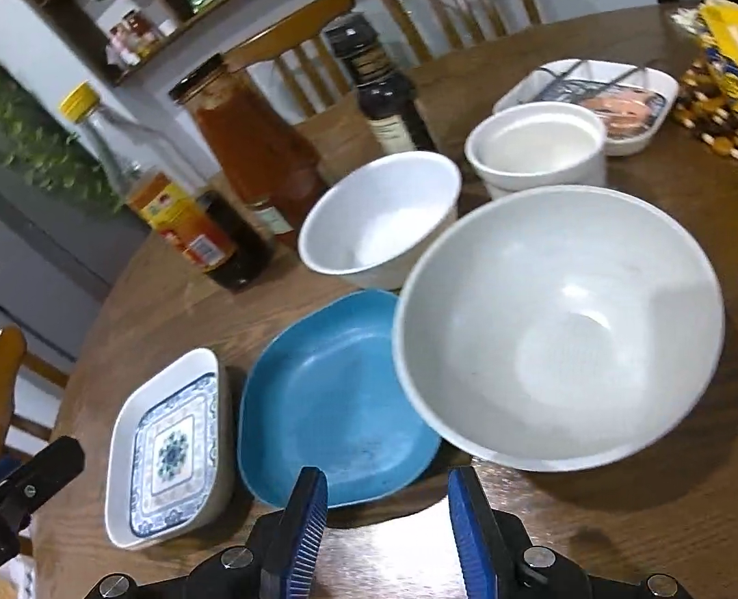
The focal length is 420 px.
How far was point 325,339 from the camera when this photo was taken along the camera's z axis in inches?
10.85

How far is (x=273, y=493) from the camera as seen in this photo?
0.212m

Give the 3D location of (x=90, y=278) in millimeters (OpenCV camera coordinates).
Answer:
(-889, -103, 1143)

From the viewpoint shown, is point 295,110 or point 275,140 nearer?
point 275,140

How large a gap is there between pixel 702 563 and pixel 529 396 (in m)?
0.119

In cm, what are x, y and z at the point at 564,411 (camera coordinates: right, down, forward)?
(9.4, 5.1, 18.2)

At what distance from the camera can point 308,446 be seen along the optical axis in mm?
239

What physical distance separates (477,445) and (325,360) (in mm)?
150

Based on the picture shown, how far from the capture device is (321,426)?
242 mm

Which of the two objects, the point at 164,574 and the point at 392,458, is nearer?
the point at 392,458

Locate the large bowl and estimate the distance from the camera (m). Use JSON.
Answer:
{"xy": [557, 326], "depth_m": 0.203}

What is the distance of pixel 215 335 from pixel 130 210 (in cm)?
128.6

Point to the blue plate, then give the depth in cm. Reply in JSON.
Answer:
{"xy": [332, 400], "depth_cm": 25.0}

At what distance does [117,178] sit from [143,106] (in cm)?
122.6

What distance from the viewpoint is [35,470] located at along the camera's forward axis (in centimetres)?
11.9

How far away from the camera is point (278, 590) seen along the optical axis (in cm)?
6.4

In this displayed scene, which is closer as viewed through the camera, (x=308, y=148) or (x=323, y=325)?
(x=323, y=325)

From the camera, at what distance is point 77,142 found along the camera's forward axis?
1136 mm

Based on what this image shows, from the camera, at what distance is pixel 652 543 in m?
0.124
